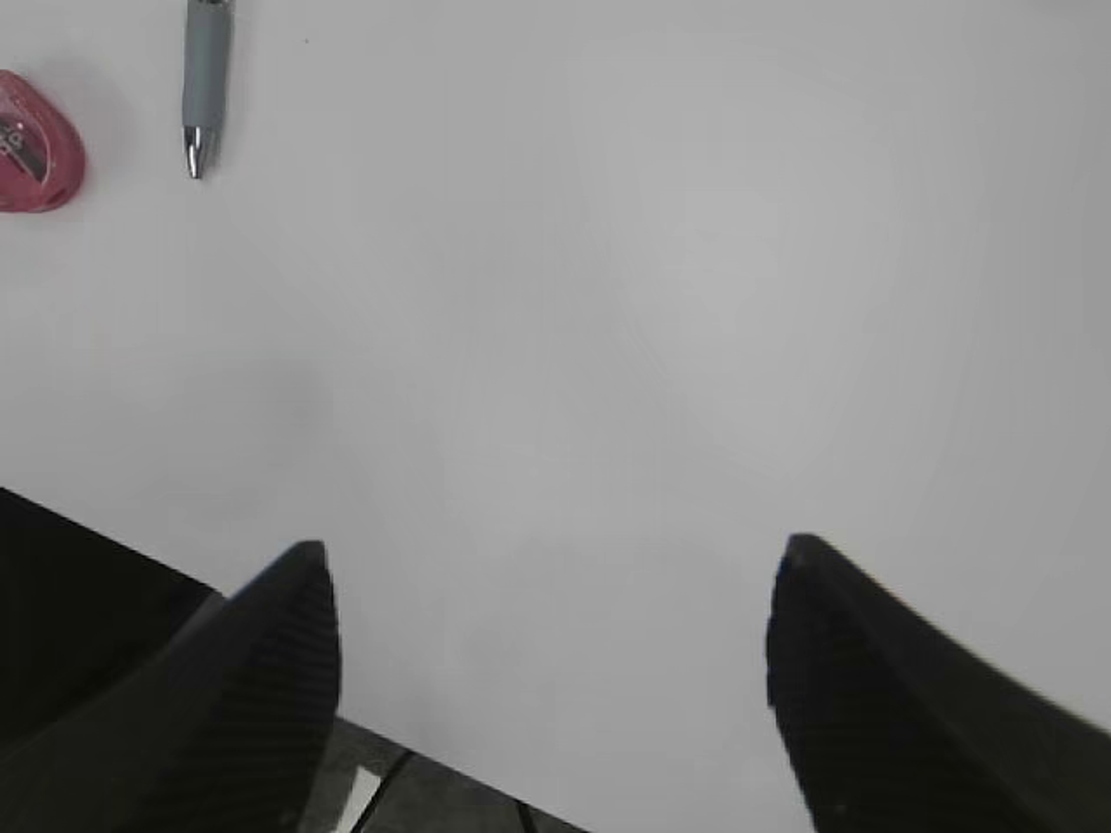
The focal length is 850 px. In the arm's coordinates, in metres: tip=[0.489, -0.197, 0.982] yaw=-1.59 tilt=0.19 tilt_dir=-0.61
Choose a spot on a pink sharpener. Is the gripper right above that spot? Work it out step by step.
Pink sharpener: pixel (35, 146)
Going straight down, the gripper lands at: (482, 315)
Gap right in the image ≈ -0.136 m
Gap up in the image ≈ 0.057 m
Image right, in the arm's axes = (cos(yaw), sin(yaw)) = (cos(-1.59), sin(-1.59)) = (-0.019, -1.000)
Image up, in the arm's axes = (-sin(yaw), cos(yaw)) = (1.000, -0.019)
Move = gap right · image right + gap up · image up = -0.136 · (-0.019, -1.000) + 0.057 · (1.000, -0.019) = (0.060, 0.135) m
Target = tip + move = (0.489, -0.197) + (0.060, 0.135) = (0.549, -0.062) m
Distance to move = √(0.060² + 0.135²) = 0.148 m
Lined up (within 0.02 m)? 0.148 ≥ 0.02, so no
